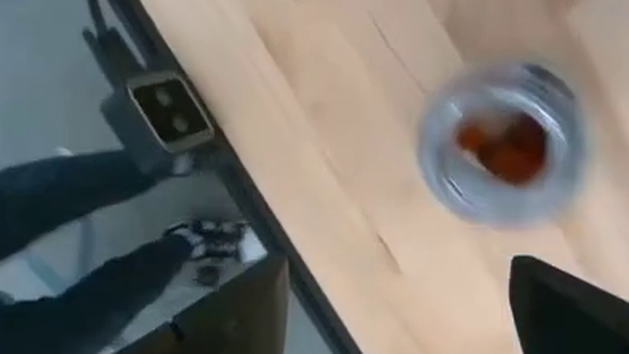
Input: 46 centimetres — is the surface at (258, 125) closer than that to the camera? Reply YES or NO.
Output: YES.
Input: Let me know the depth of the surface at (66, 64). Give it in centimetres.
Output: Approximately 142.0 centimetres.
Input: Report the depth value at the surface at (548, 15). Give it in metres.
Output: Approximately 0.237 metres.
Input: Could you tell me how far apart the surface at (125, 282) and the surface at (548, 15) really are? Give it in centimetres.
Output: Approximately 105.1 centimetres.
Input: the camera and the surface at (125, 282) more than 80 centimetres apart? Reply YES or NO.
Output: YES.
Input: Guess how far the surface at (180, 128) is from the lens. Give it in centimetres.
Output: Approximately 29.6 centimetres.
